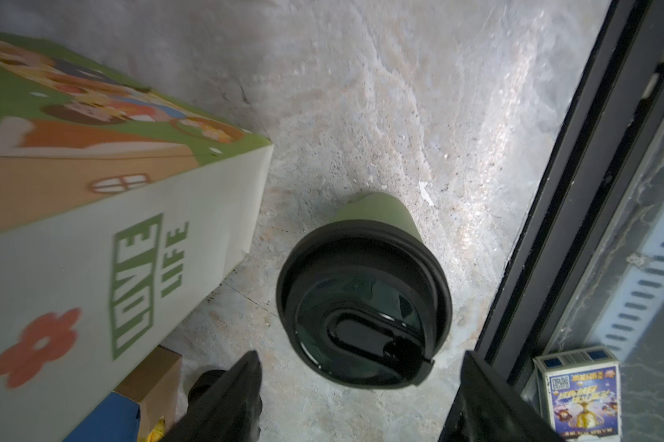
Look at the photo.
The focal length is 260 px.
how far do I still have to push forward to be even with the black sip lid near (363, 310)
2.4 cm
